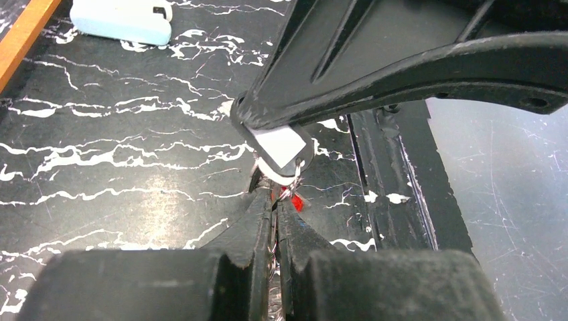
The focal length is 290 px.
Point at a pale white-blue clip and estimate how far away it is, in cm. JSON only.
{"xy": [130, 20], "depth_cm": 32.9}
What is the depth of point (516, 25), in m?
0.088
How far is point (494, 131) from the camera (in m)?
0.434
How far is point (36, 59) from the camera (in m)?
0.310
